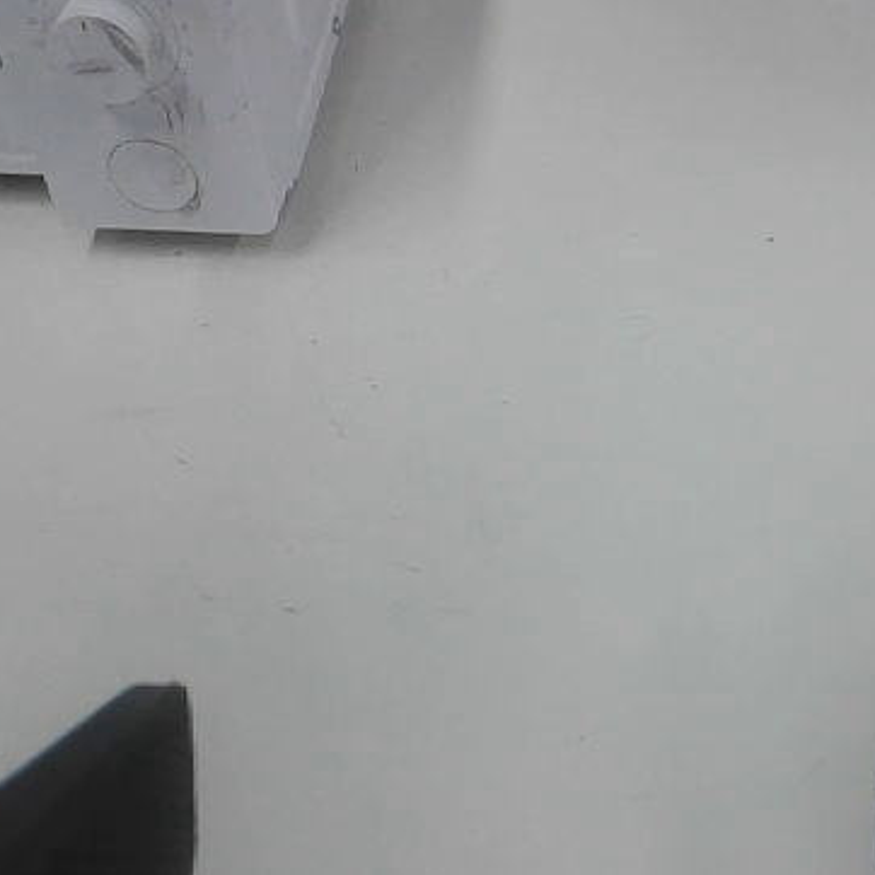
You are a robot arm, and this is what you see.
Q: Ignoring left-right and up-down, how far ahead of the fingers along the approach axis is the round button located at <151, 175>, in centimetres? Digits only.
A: 40.8
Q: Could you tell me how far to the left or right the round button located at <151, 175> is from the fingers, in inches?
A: 6.0 to the left
